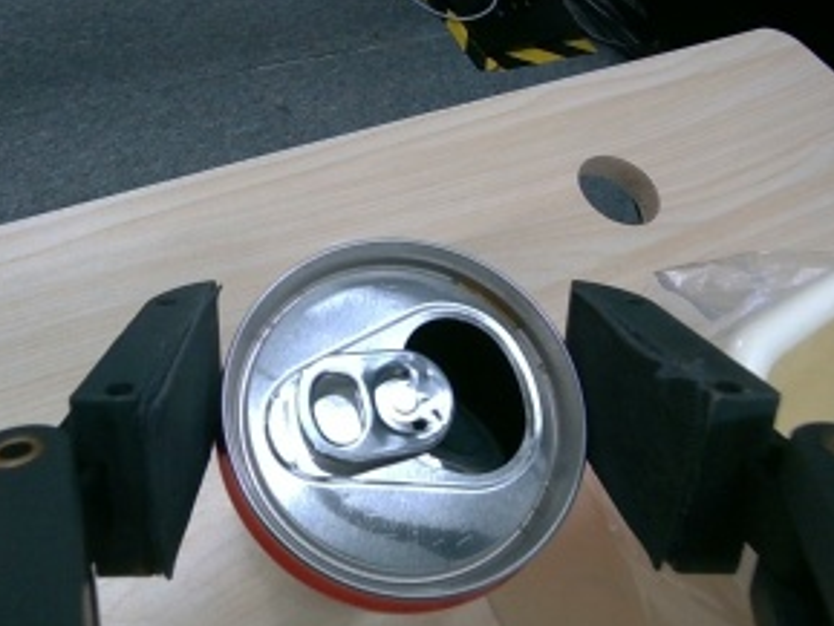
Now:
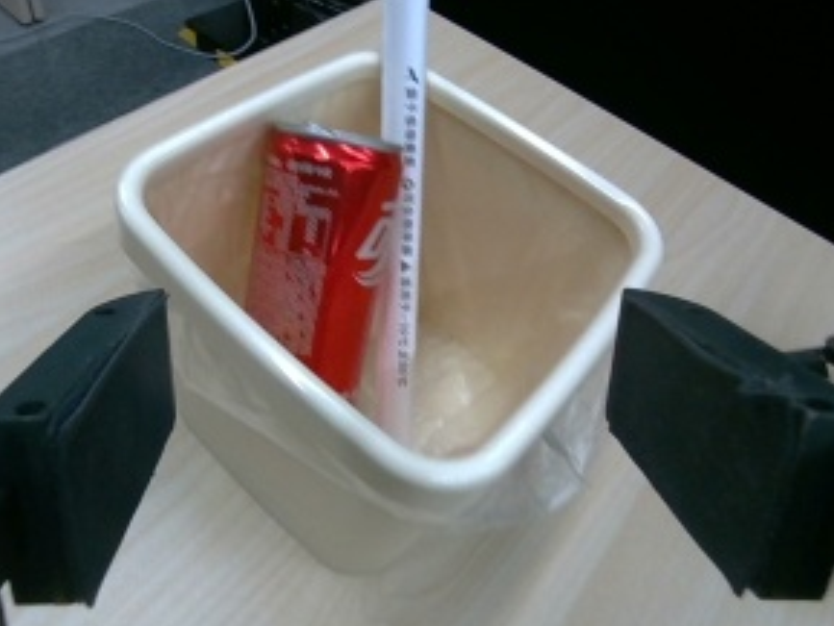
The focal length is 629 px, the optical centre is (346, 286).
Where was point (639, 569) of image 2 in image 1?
out of view
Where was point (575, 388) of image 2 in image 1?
out of view
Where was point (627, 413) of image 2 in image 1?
on the gripper
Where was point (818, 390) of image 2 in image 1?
on the gripper
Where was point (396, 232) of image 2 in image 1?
out of view
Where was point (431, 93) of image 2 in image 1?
out of view
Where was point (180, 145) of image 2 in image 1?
[803, 324]
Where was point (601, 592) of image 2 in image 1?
out of view
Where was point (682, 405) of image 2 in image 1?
on the gripper
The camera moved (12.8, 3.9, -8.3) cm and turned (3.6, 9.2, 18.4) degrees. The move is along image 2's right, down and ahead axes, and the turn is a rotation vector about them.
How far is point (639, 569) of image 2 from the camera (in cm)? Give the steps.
Same point in image 1: out of view, so can't triangulate
Depth by eye ≈ 30.9 cm
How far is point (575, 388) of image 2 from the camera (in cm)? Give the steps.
Same point in image 1: out of view, so can't triangulate
Depth by eye ≈ 19.1 cm
